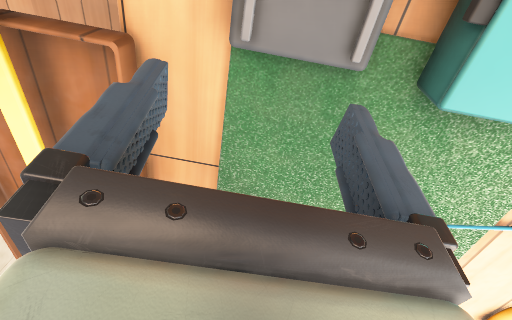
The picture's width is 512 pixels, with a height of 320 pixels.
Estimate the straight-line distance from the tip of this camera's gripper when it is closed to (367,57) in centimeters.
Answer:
13.2

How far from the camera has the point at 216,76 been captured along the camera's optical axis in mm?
276

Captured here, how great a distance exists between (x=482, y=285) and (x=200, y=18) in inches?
21.87

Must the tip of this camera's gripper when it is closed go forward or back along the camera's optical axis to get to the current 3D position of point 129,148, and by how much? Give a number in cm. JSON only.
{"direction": "back", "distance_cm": 5.0}

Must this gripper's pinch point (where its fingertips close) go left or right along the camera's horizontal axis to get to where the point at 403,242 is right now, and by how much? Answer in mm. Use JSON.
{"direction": "right", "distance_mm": 37}

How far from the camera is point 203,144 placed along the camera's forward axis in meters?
0.33

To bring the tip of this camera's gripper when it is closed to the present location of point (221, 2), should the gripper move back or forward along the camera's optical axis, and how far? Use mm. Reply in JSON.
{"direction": "forward", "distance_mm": 86}

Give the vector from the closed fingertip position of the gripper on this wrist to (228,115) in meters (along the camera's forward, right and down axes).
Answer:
(0.144, -0.030, -0.018)

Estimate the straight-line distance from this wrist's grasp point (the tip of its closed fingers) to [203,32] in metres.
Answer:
0.14

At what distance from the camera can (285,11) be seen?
0.701 feet

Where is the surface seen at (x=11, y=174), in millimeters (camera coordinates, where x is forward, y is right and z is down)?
(379, -335, 20)

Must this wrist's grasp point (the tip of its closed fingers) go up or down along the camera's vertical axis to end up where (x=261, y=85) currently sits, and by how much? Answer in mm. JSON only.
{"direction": "up", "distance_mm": 44}

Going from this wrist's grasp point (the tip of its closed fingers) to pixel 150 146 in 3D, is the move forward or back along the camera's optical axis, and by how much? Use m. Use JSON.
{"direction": "back", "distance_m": 0.028}

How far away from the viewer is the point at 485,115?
21.5cm

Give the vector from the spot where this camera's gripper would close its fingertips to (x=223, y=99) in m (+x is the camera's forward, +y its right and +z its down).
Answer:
(0.139, -0.035, -0.034)

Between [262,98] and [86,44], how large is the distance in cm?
17.6

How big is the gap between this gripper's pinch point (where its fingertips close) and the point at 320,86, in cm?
13.8

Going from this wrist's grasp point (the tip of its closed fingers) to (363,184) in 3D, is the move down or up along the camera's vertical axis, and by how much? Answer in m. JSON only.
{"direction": "down", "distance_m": 0.040}

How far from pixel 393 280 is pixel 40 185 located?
87 millimetres

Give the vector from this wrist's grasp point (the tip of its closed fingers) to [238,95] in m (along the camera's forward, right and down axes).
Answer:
(0.130, -0.018, -0.036)
